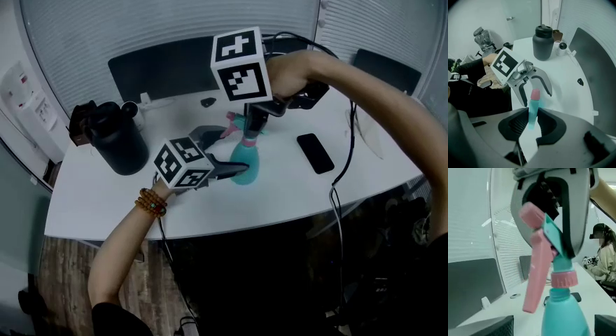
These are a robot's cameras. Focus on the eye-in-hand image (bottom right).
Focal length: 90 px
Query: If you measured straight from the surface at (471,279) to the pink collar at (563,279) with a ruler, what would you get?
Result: 48.6 centimetres
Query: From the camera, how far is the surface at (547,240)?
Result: 7.2 centimetres
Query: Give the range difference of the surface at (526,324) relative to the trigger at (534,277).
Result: 16.7 centimetres
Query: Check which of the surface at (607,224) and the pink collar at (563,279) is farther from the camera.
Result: The surface at (607,224)
